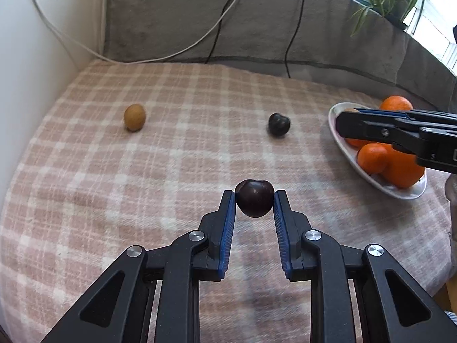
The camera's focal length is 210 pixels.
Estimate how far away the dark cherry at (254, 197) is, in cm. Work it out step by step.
Actual size ≈ 2.3 cm
Edge pixels: (254, 179), (254, 217)
Apparent size = 217 - 179 = 38 px
Distance = focal length · actual size / apparent size = 210 · 2.3 / 38 = 12.7 cm
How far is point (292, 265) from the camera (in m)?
0.068
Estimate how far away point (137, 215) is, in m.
0.141
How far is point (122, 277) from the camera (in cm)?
5.2
